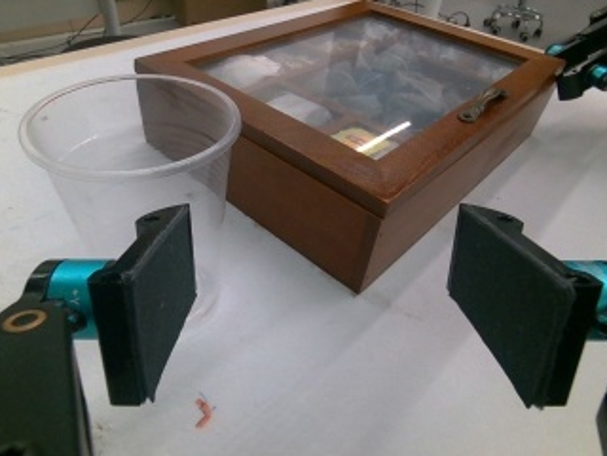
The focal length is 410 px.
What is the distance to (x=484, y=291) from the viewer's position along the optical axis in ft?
0.315

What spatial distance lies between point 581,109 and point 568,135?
0.072 meters

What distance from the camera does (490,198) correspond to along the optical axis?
28.7 centimetres

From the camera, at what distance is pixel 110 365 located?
0.075 meters

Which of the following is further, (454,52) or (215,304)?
(454,52)

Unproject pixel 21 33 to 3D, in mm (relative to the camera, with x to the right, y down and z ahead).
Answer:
(-1442, -996, 2031)

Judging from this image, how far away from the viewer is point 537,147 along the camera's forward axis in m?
0.350

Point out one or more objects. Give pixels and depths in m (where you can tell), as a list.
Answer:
- empty clear plastic cup [124,154]
- tiny red scrap [203,411]: 0.160 m
- box [312,200]: 0.199 m

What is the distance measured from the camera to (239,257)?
22.2 centimetres

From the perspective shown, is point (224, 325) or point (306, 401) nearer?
point (306, 401)

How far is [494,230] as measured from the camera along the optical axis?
0.304ft

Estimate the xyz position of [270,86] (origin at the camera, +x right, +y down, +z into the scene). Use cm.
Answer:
(-2.2, -9.1, 26.5)

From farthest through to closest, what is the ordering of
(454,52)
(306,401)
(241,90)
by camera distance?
(454,52) → (241,90) → (306,401)

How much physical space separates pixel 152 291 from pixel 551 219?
27.5 cm

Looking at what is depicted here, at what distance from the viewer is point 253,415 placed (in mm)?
161

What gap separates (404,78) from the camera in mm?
298

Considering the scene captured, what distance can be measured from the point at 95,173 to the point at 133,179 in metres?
0.010

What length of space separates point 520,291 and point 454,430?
10.8 cm
